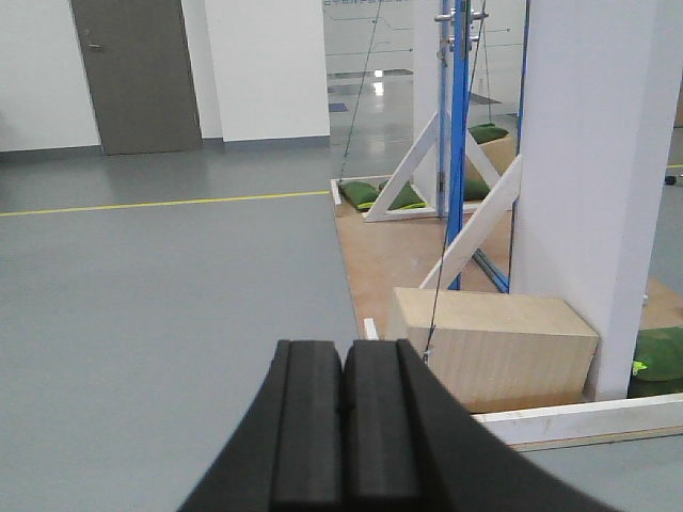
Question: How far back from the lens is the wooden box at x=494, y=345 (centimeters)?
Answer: 129.2 cm

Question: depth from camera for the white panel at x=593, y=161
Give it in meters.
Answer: 1.290 m

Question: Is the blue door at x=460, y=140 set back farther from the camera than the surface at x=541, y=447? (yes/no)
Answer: yes

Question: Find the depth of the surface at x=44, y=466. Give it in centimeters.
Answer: 134.7 cm

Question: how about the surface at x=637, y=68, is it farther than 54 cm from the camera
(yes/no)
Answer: yes

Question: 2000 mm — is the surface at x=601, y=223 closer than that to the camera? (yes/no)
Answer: yes

